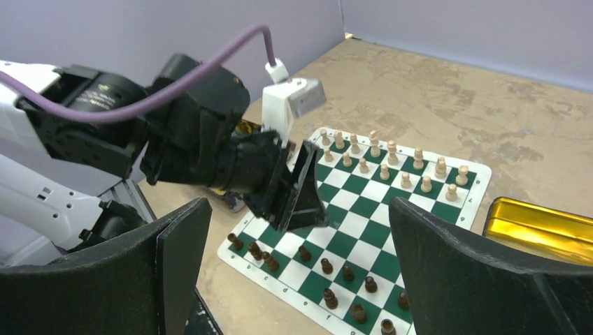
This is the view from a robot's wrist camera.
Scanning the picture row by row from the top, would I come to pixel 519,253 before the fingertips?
No.

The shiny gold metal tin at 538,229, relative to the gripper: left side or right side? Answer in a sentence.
To line up with the shiny gold metal tin at 538,229, the gripper must shift right.

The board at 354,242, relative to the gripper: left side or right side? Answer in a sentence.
To line up with the board at 354,242, the gripper must shift right.

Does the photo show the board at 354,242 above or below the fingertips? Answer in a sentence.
In the photo, the board at 354,242 is below the fingertips.

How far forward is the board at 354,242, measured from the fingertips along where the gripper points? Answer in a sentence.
Along the gripper's pointing direction, the board at 354,242 lies ahead of the fingertips by 0.119 m.

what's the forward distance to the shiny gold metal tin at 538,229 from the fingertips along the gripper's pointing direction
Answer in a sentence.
The forward distance from the fingertips along the gripper's pointing direction to the shiny gold metal tin at 538,229 is 0.099 m.

